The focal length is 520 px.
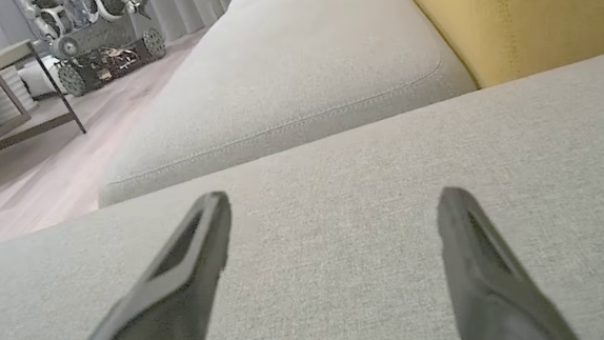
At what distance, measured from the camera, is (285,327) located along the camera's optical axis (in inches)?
11.16

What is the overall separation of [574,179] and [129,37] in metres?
3.56

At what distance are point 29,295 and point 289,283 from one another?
0.815 feet

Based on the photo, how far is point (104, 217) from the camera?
0.53 metres

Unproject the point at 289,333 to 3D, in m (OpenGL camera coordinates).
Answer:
(-0.006, -0.087, -0.278)

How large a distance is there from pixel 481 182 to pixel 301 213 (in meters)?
0.13

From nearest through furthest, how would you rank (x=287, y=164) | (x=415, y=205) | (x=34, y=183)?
1. (x=415, y=205)
2. (x=287, y=164)
3. (x=34, y=183)

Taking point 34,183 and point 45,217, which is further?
point 34,183

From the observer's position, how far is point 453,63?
695mm

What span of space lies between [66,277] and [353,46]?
1.681ft

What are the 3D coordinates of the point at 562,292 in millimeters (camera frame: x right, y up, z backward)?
(122, -57, -236)

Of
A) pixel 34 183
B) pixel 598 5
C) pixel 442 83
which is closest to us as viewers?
pixel 598 5

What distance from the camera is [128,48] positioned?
3.45m

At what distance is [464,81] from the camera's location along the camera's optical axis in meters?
0.68

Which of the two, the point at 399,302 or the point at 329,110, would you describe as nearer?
the point at 399,302

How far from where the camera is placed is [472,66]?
0.69 meters

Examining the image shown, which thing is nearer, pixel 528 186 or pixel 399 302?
pixel 399 302

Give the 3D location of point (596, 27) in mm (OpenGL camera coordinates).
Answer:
(322, 156, -548)

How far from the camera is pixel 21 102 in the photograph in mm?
3358

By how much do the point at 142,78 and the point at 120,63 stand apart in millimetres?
409

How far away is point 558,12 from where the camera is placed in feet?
1.79

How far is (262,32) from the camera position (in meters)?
1.05

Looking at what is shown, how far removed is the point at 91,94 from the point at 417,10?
2.82m
